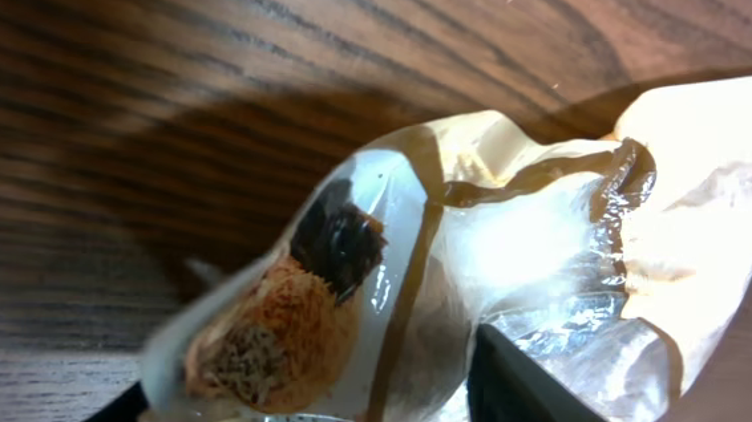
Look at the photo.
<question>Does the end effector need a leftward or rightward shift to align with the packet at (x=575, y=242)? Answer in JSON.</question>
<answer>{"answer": "right"}</answer>
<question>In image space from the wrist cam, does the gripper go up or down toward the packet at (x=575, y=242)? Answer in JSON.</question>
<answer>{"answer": "up"}</answer>
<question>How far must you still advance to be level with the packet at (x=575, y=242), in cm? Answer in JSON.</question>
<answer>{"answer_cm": 2.0}</answer>
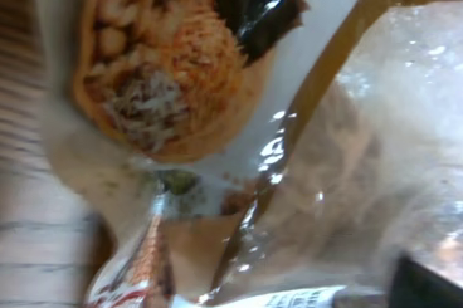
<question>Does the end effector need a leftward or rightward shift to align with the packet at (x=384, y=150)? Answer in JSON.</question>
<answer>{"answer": "right"}</answer>
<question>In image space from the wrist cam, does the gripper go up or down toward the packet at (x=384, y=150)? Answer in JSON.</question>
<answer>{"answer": "up"}</answer>
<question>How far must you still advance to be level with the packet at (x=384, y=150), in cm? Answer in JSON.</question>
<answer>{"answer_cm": 1.2}</answer>
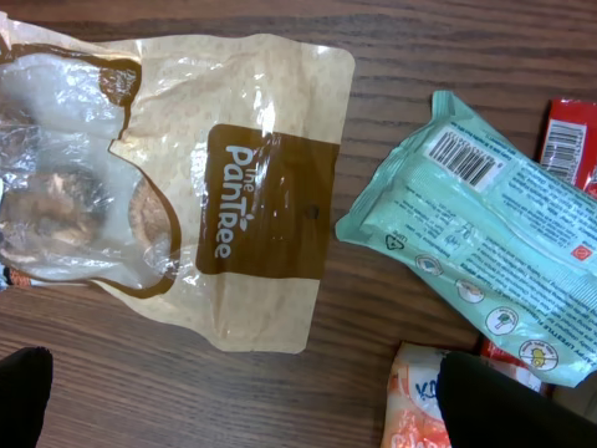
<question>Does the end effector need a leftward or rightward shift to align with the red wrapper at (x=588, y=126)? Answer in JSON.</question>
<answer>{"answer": "right"}</answer>
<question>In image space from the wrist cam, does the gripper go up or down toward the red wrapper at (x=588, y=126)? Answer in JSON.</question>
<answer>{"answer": "up"}</answer>
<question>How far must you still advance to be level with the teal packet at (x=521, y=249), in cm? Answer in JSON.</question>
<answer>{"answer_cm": 7.6}</answer>
